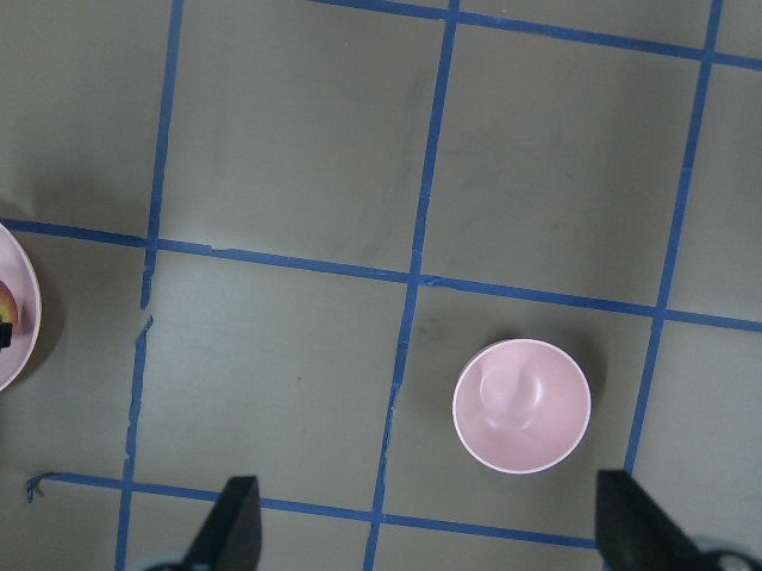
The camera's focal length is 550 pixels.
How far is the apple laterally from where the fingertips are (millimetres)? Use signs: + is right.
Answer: -319
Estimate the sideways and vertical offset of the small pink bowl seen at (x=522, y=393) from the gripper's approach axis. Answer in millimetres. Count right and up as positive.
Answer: 117, -82
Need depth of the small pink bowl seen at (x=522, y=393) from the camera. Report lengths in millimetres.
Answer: 529
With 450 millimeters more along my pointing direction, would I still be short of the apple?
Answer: No.
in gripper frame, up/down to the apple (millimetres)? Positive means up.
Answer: 9
